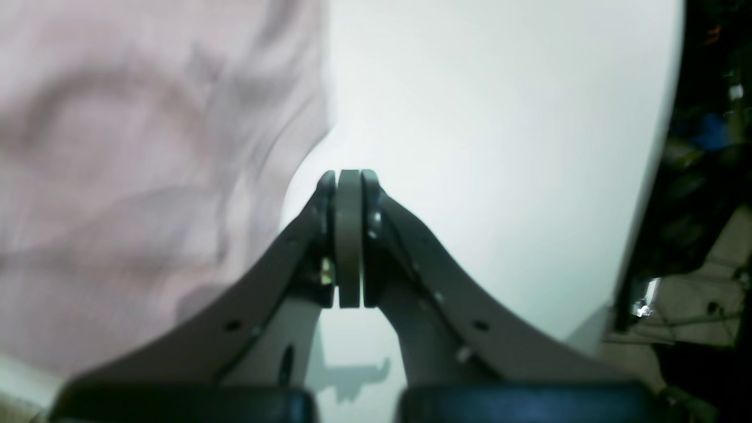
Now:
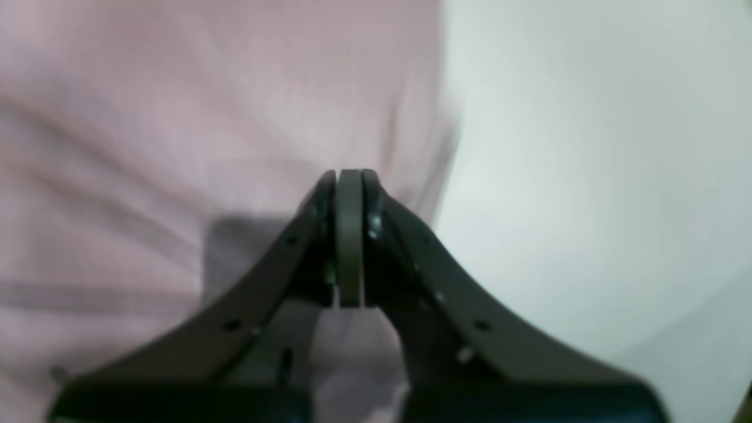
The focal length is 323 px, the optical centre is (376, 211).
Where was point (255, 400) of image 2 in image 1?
on the gripper
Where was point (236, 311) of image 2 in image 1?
on the gripper
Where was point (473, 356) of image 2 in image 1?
on the gripper
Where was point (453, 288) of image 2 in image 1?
on the gripper
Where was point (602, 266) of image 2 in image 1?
[465, 100]
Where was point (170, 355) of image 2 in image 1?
on the gripper
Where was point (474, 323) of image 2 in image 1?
on the gripper
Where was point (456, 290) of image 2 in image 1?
on the gripper
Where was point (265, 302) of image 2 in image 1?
on the gripper
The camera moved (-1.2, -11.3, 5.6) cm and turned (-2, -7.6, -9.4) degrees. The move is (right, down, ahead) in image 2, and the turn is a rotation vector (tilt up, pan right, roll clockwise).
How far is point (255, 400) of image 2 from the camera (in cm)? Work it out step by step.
In image 1: it moves with the camera, so can't triangulate
Estimated depth ≈ 3.7 cm
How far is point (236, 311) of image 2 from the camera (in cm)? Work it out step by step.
In image 1: it moves with the camera, so can't triangulate
Estimated depth ≈ 6.1 cm
